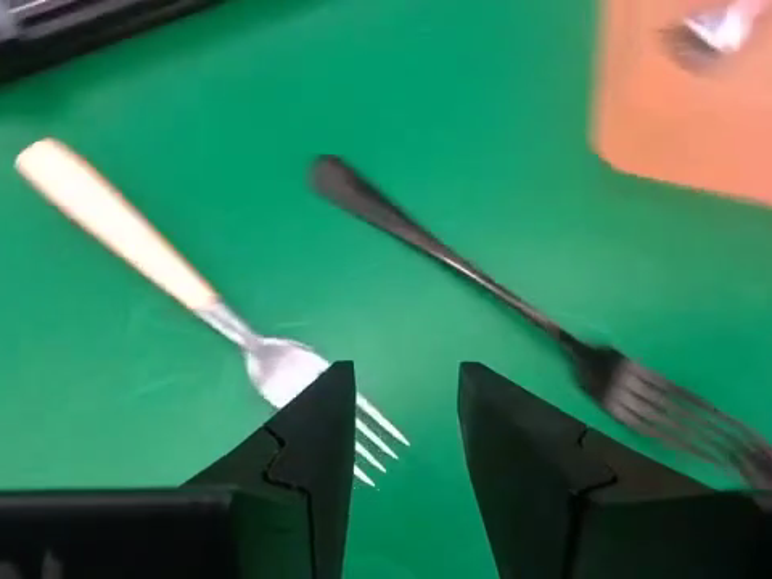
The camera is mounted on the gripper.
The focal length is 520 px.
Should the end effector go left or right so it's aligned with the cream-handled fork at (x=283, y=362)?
From what I can see, left.
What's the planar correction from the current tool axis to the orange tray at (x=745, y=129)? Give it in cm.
To line the gripper up with the orange tray at (x=745, y=129) in its own frame, it should move 18.6 cm right and 4.5 cm up.
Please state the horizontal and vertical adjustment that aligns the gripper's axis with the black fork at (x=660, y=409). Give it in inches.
To center the black fork at (x=660, y=409) on the tool axis, the gripper moves 4.4 in right and 2.4 in down.
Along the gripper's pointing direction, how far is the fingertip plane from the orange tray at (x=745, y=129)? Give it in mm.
180 mm.
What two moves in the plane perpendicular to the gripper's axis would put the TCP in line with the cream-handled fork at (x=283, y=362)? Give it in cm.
Move the gripper 4.1 cm left and 4.2 cm down.
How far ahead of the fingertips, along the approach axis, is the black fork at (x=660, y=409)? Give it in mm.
Something like 87 mm.
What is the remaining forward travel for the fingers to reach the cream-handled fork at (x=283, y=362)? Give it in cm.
Approx. 9.2 cm.
